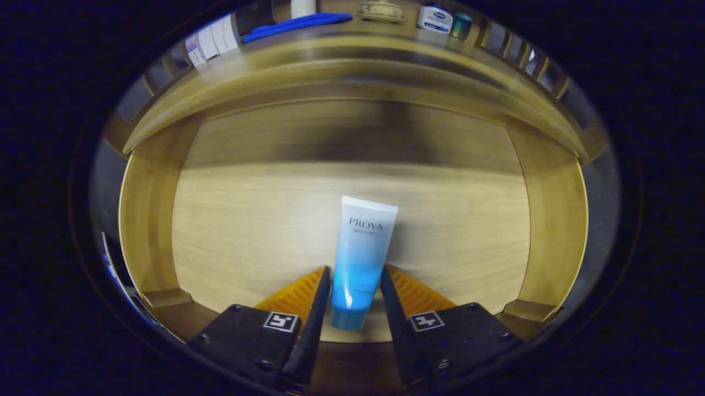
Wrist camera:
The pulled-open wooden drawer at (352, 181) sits 16.2 centimeters from the camera.
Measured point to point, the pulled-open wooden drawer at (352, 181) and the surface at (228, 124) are 20.7 centimeters apart.
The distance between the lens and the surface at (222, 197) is 15.3 centimeters.
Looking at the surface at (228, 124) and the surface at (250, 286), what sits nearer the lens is the surface at (250, 286).
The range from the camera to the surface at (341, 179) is 16.3 centimeters.
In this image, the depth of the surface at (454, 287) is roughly 14.2 centimeters.
